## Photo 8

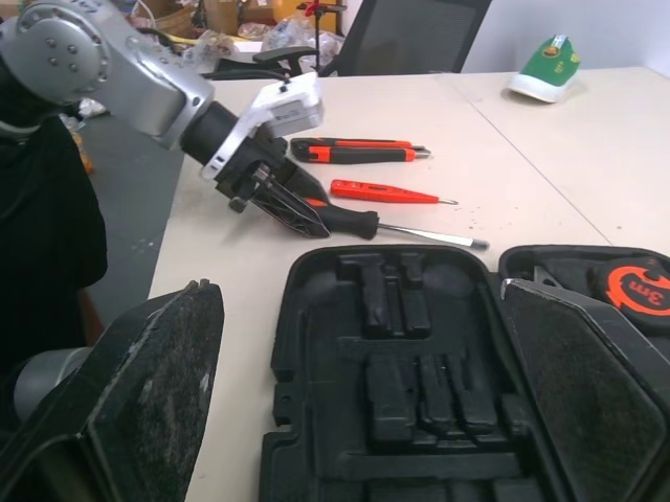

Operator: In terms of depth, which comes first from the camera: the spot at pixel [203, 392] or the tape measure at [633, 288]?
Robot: the spot at pixel [203, 392]
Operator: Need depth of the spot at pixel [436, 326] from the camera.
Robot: 10.5 inches
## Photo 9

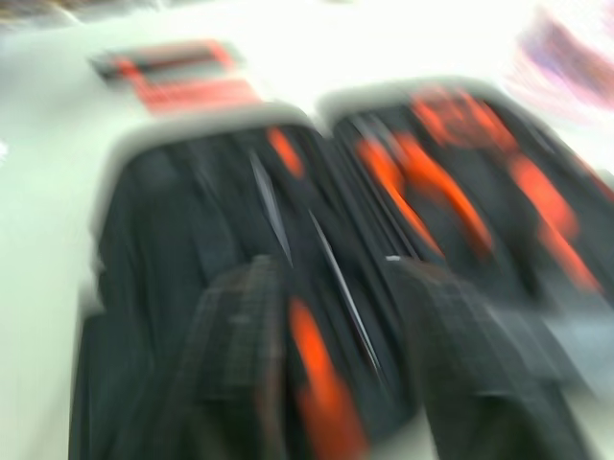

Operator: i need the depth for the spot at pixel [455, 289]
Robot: 2.7 inches
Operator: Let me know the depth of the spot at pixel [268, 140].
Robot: 10.1 inches
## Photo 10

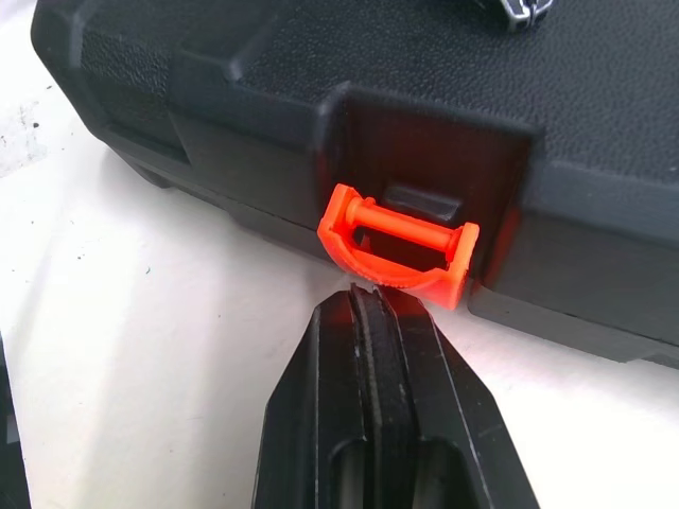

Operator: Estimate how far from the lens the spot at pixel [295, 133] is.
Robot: 3.0 inches
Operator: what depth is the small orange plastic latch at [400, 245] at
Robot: 3.4 inches
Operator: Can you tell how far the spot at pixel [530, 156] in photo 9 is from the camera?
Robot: 9.6 inches
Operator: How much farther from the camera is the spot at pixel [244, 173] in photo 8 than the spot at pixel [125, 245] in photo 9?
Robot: 4.4 inches
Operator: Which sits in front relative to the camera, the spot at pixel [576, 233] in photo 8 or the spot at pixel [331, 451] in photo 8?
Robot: the spot at pixel [331, 451] in photo 8
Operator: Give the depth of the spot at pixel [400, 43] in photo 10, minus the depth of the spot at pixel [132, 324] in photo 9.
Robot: -3.8 inches
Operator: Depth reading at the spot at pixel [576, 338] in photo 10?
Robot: 3.5 inches
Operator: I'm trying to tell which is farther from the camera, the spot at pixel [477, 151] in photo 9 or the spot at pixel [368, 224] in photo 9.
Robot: the spot at pixel [477, 151] in photo 9
